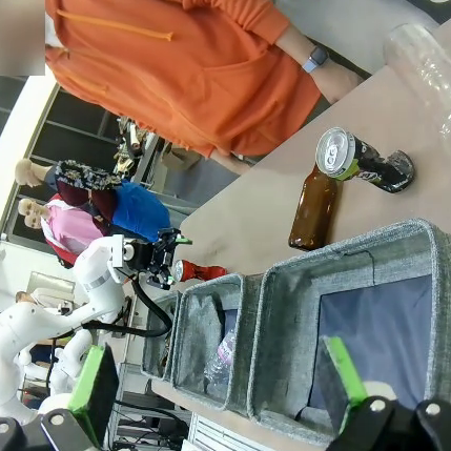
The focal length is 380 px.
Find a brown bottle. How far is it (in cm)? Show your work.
Position in the image: (316, 204)
Opposite edges: (298, 205), (332, 214)
Apparent size = √((332 − 298)² + (214 − 205)²) = 35 px
Actual size ≈ 5.4 cm
Distance = focal length × actual size / apparent size = 380 × 5.4 / 35 = 58.6 cm
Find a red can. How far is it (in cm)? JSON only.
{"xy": [186, 270], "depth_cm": 85.7}
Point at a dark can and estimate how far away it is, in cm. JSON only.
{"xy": [345, 158], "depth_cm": 38.9}
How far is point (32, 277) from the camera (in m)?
5.606
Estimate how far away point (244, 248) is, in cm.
83.8
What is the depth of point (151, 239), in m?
2.481
